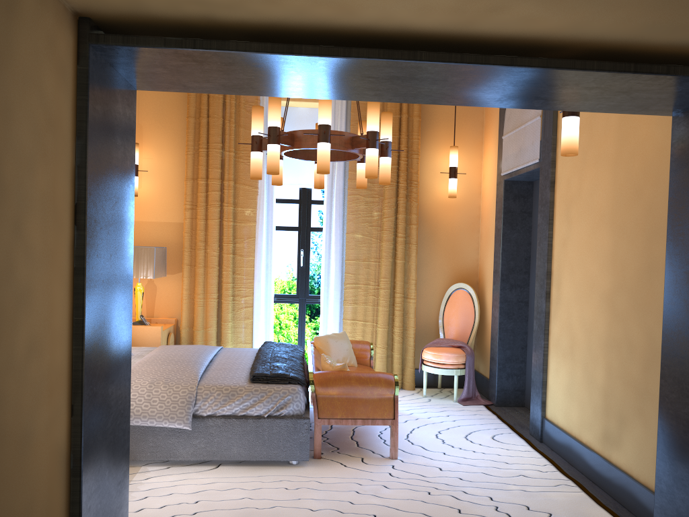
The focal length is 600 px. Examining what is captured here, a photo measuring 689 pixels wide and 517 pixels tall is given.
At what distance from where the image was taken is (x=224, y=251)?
6.07 metres

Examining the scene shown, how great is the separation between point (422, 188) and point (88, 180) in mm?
4718

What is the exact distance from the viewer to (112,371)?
2.38 metres

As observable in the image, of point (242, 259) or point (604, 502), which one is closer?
point (604, 502)

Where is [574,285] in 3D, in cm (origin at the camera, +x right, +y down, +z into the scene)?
(162, 10, 420)

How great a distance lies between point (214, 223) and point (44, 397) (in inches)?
170

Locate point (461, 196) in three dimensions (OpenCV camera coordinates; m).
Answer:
(1.26, -0.81, 6.44)

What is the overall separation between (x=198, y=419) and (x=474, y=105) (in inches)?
102

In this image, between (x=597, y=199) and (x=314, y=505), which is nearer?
(x=314, y=505)

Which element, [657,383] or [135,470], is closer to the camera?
[657,383]

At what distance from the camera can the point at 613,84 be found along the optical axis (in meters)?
2.30

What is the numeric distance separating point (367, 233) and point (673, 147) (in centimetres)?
371

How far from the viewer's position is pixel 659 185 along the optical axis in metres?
3.23

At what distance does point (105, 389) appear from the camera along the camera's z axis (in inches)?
90.2

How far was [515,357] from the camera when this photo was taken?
5705 millimetres

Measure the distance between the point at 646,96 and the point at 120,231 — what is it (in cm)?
223

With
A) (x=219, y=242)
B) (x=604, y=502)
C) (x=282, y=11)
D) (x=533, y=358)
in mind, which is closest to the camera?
(x=282, y=11)

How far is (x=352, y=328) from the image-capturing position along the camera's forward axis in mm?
6263

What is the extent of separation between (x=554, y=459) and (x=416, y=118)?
11.7ft

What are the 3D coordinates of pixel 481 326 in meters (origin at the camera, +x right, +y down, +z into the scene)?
(1.46, 0.59, 6.34)

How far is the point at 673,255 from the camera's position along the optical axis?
2.74 m

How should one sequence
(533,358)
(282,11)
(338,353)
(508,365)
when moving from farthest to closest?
(508,365) → (338,353) → (533,358) → (282,11)

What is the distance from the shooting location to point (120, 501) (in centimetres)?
254
